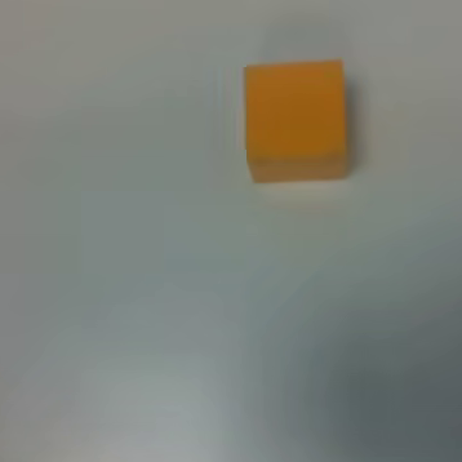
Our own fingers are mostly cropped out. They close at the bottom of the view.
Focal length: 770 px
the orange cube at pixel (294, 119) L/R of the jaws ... Right.
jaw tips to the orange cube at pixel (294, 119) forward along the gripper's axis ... 21 centimetres.
